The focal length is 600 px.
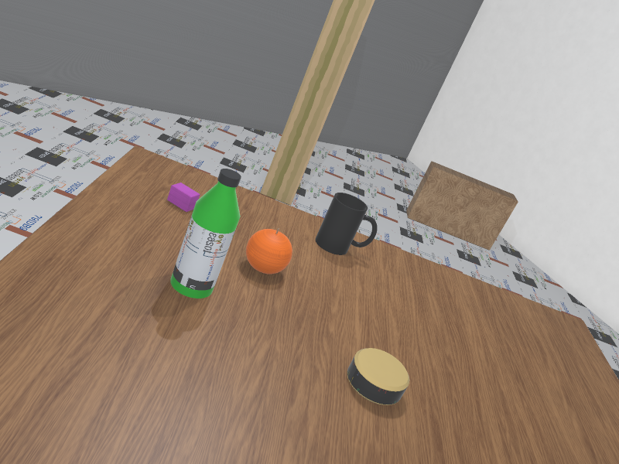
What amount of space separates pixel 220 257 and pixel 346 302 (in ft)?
0.884

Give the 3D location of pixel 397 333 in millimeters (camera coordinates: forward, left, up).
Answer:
(1014, -147, -171)

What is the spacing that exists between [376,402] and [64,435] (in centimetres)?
40.5

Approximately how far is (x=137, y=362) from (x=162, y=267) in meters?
0.219

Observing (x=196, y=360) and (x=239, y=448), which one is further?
(x=196, y=360)

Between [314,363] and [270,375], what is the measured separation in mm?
83

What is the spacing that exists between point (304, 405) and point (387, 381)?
4.92 inches

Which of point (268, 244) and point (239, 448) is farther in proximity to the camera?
point (268, 244)

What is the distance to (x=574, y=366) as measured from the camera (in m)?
1.153

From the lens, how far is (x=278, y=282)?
39.87 inches

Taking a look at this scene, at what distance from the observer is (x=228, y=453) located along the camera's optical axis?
66.5 centimetres

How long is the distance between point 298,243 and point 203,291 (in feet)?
1.032

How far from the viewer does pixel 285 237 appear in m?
1.008

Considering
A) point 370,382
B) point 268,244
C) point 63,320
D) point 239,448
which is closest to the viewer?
point 239,448

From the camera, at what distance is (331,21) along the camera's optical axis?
2741 mm

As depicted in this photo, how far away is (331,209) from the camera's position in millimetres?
1161

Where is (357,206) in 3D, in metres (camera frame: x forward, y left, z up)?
(1.199, -0.095, 0.052)

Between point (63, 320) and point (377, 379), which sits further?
point (377, 379)

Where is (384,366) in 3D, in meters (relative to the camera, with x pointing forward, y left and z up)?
(0.855, -0.107, -0.191)

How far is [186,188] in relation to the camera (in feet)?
3.641

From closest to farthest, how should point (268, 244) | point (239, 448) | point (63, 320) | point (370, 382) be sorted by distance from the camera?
point (239, 448), point (63, 320), point (370, 382), point (268, 244)

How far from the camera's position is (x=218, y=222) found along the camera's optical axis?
0.830 m

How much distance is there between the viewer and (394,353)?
95.9cm
